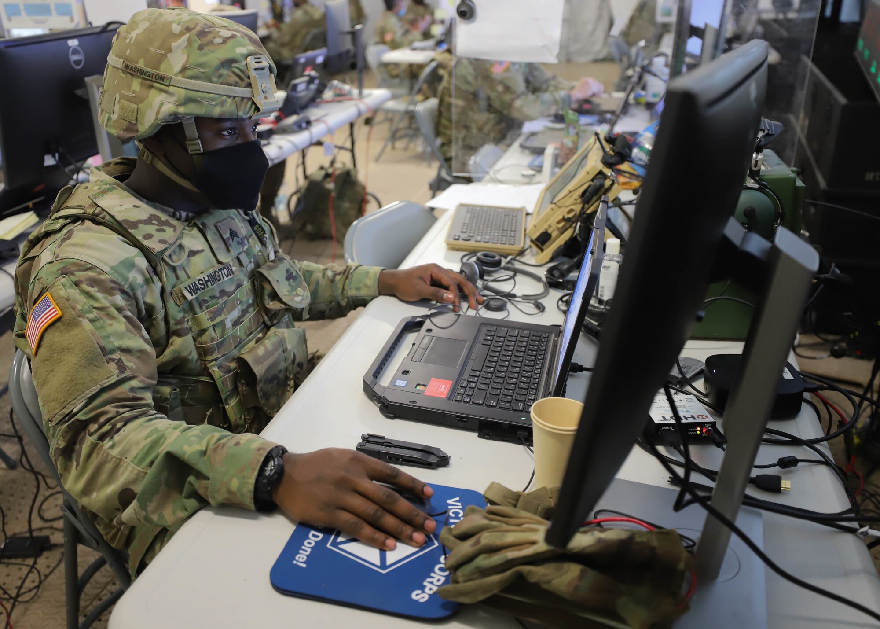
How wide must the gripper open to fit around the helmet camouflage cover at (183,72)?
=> I'd put it at 9.2 inches.
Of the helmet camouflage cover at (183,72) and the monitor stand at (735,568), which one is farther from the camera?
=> The helmet camouflage cover is farther.
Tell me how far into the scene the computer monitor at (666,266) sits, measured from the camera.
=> I'd say 22.7 inches.
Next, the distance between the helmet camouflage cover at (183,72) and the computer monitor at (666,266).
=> About 30.8 inches, straight-line.
